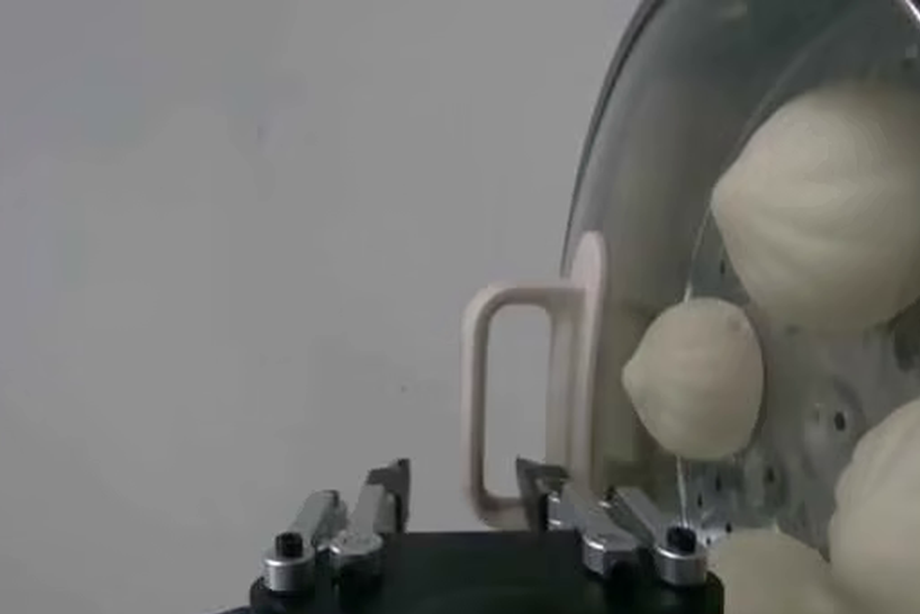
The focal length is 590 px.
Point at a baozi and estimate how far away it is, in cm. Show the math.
Location: (836, 182)
Endpoints: (779, 108), (914, 302)
Size in the image = √((914 − 779)² + (302 − 108)²) = 236 px
True size ≈ 7.3 cm
Distance from the camera = focal length × true size ÷ size in the image = 590 × 7.3 ÷ 236 = 18.2 cm
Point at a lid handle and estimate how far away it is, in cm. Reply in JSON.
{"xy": [499, 400], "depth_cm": 55.1}
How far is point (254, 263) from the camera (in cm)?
52.6
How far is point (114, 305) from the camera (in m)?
0.53
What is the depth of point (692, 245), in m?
0.29
